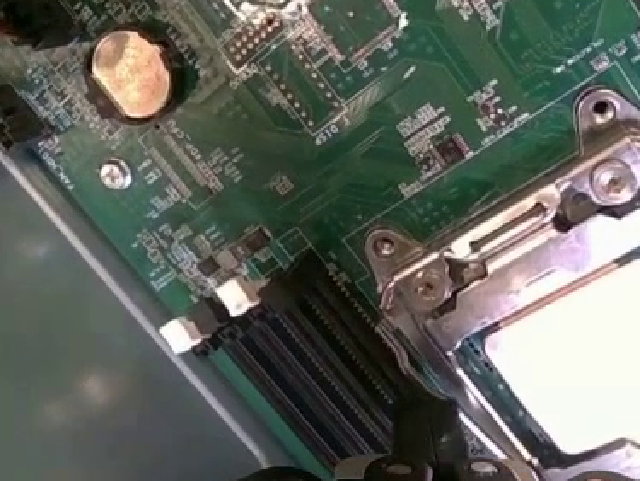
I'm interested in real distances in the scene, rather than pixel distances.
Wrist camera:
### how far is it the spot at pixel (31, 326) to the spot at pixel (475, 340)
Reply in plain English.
Approximately 10.1cm.

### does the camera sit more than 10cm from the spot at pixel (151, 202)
yep

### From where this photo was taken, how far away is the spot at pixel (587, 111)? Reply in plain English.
Looks like 13.1cm.

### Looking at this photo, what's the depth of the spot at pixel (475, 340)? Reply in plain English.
The camera is 15.5cm from the spot at pixel (475, 340).

